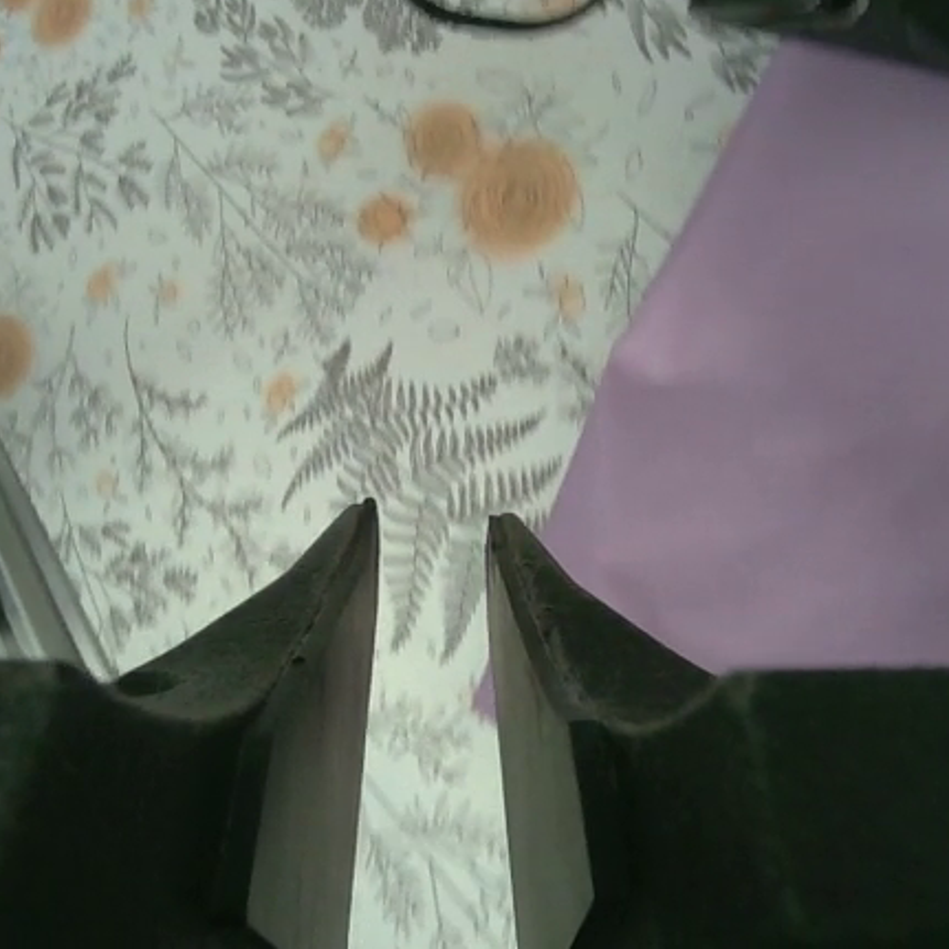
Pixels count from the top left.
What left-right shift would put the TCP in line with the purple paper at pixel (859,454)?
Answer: The side offset from the fingertips to the purple paper at pixel (859,454) works out to 13 cm right.
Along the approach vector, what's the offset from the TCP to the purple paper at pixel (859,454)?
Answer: Counting only the direction the gripper points, the purple paper at pixel (859,454) is ahead of the jaw tips by 8 cm.
